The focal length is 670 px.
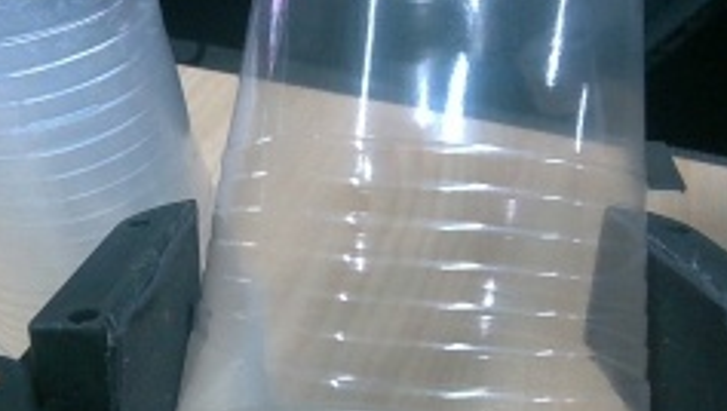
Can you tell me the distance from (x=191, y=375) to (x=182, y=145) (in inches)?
2.58

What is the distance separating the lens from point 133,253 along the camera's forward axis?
84mm

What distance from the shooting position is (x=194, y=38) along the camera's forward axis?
1500mm

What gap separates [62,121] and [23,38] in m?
0.015

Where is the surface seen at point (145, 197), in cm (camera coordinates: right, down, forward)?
(-4.3, -0.1, 13.1)

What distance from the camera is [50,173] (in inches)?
4.59

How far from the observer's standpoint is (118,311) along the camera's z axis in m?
0.071

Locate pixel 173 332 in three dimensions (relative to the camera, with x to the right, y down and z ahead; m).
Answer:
(-0.025, 0.017, 0.086)

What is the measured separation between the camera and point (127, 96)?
0.119 m

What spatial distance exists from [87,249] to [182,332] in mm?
49

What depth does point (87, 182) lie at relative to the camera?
0.396ft

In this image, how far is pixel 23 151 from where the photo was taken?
0.113m

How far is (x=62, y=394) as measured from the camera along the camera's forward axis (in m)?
0.069

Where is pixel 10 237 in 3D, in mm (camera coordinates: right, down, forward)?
(-67, 6, 123)

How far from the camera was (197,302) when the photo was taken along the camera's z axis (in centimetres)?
9.2

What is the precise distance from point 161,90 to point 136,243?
0.051 m

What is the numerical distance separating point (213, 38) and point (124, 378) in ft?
4.903
